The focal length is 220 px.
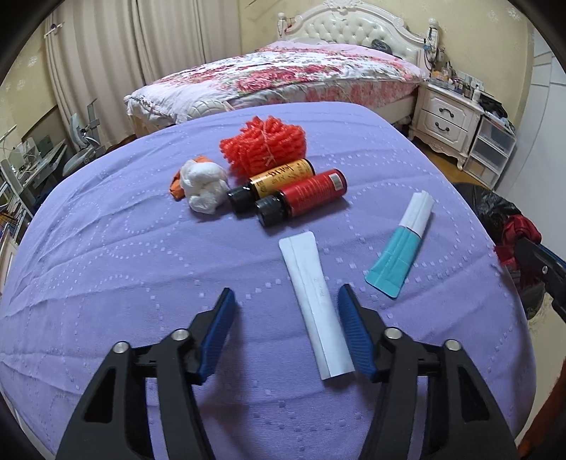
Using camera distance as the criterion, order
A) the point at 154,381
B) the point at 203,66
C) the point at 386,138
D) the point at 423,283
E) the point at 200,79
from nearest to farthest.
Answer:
the point at 154,381 < the point at 423,283 < the point at 386,138 < the point at 200,79 < the point at 203,66

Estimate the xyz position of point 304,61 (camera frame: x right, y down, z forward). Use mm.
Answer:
(85, -820, 763)

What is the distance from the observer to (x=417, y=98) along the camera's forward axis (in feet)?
3.850

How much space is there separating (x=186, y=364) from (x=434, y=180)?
0.248 meters

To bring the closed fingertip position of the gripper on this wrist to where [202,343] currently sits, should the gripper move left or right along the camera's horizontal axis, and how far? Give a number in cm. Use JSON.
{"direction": "left", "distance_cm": 3.2}

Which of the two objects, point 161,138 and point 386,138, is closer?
point 386,138

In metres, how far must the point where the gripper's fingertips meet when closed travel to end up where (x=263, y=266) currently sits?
0.023

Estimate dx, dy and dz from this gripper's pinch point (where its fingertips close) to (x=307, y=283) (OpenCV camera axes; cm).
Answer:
(1.3, -0.8, -0.6)

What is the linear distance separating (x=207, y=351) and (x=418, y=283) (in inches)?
5.01

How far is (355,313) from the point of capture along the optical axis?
89 mm

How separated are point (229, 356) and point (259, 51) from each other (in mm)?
2581

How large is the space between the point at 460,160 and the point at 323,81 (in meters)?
1.369

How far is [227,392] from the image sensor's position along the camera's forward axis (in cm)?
9.0

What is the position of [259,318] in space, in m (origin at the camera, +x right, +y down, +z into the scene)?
(-0.015, 0.046, 0.116)

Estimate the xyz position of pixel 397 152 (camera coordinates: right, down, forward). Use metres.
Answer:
(0.129, -0.099, 0.215)

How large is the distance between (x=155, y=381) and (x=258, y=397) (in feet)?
0.210

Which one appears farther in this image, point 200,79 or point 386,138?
point 200,79

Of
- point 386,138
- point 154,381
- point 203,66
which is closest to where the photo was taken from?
point 154,381

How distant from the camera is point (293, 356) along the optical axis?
0.102 meters

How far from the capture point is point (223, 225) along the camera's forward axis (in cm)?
16.1

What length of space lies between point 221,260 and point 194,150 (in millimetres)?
182

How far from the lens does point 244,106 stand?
1.551 feet

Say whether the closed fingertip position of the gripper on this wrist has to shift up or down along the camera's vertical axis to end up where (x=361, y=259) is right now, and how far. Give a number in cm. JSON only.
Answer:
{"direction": "up", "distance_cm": 2.0}

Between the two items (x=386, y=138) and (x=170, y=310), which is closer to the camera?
(x=170, y=310)

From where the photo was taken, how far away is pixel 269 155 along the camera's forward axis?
0.168 m

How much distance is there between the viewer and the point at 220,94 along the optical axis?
17.26 inches

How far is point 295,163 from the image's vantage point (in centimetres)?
16.8
